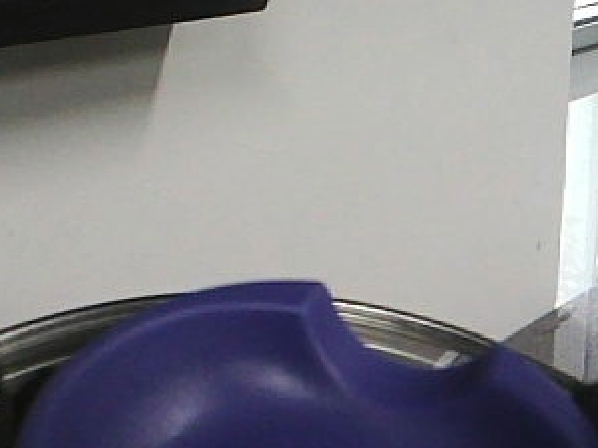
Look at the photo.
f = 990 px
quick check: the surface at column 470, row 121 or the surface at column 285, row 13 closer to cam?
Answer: The surface at column 285, row 13.
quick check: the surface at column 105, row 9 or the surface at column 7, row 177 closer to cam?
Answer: The surface at column 105, row 9.
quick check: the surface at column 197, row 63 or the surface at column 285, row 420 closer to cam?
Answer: The surface at column 285, row 420.
